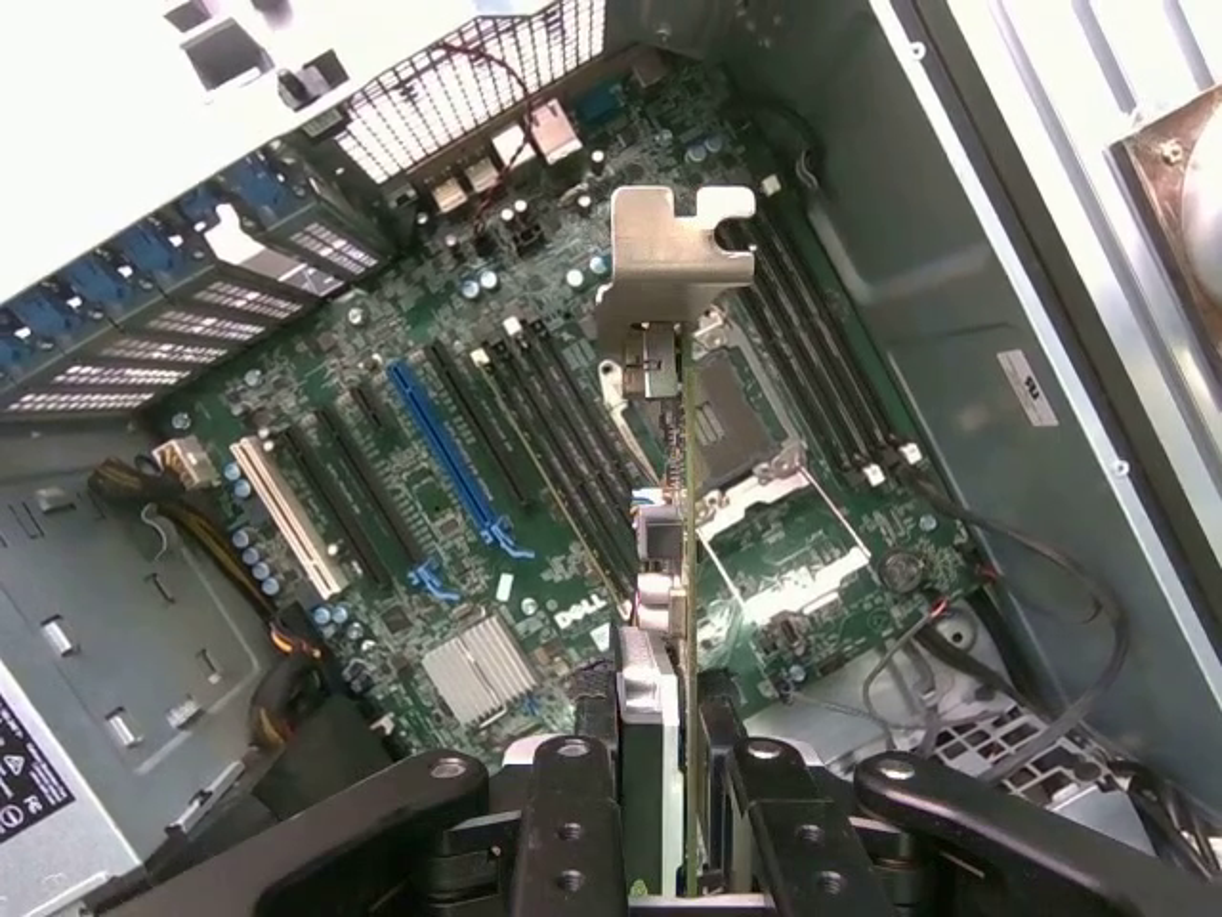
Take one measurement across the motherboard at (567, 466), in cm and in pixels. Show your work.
True size ≈ 30.5 cm
Edge pixels: (314, 622), (845, 297)
Size in the image = √((845 − 314)² + (622 − 297)²) = 623 px
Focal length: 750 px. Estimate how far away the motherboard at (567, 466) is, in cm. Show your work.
Depth = focal length × true size / size in the image = 750 × 30.5 / 623 = 36.7 cm
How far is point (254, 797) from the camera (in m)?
0.264
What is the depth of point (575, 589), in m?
0.376
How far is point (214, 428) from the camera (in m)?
0.364
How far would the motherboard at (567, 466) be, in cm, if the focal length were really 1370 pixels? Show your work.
Depth = focal length × true size / size in the image = 1370 × 30.5 / 623 = 67.1 cm
